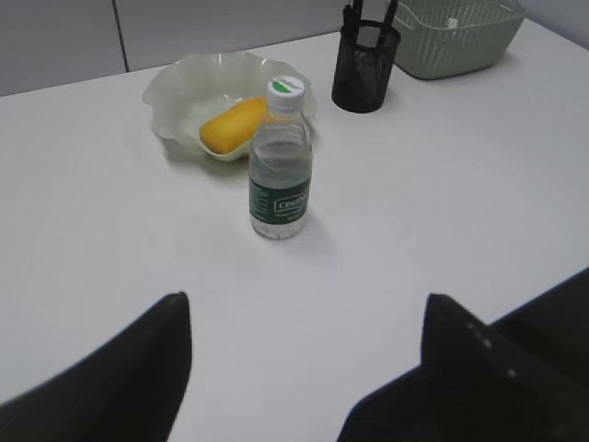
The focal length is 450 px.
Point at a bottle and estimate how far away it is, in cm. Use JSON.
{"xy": [281, 158], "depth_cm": 39.6}
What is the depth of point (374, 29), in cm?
63.5
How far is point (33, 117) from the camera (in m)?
0.587
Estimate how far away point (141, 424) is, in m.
0.089
